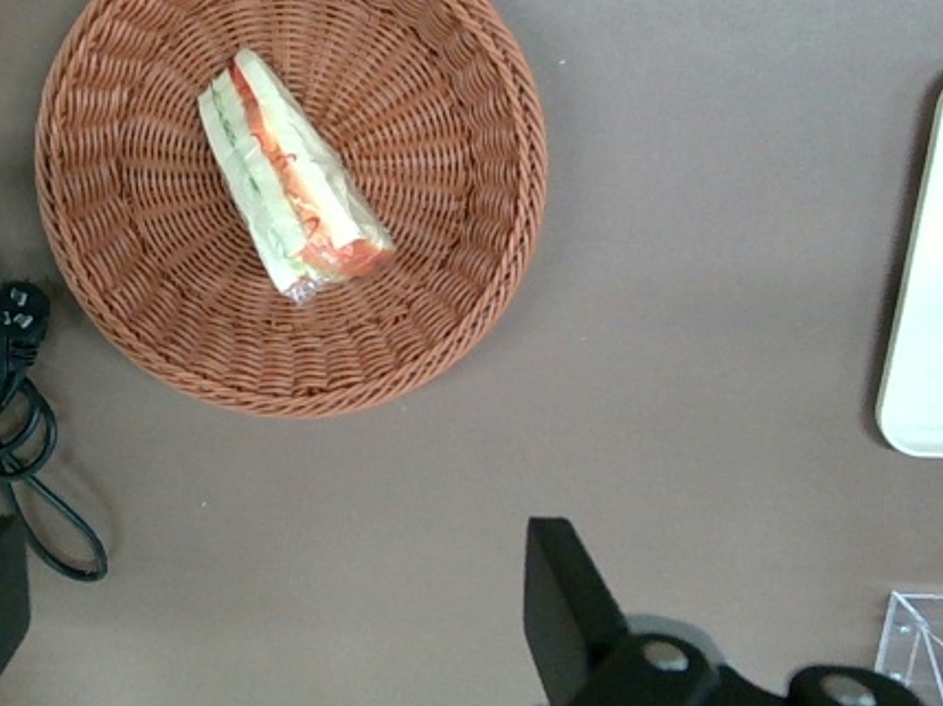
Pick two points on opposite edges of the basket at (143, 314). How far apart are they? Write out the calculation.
True size ≈ 29.2 cm
Opposite edges: (36, 163), (547, 163)
Size in the image = 547 - 36 = 511 px
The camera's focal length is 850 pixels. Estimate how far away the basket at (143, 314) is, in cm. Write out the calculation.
Depth = focal length · true size / size in the image = 850 · 29.2 / 511 = 48.6 cm
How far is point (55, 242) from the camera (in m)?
0.500
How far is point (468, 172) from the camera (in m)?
0.524
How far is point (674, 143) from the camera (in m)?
0.532
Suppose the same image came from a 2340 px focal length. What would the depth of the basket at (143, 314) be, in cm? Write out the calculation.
Depth = focal length · true size / size in the image = 2340 · 29.2 / 511 = 133.7 cm
